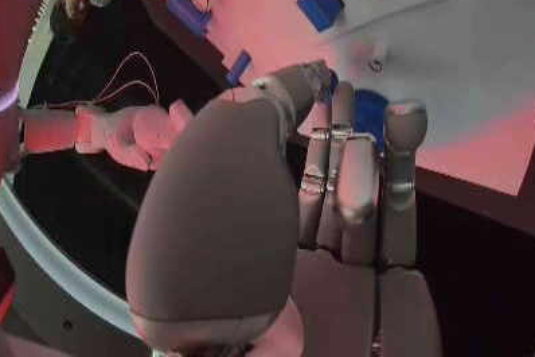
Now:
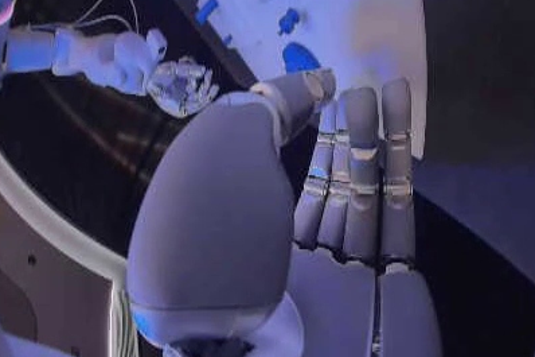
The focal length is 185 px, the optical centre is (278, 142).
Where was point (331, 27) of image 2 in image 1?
[429, 69]
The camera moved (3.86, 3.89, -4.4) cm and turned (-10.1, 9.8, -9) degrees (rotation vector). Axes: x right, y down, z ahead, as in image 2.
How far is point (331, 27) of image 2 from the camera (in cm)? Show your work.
In image 1: (429, 69)
Lens distortion: too large to triangulate
Depth by eye ≈ 14.0 cm
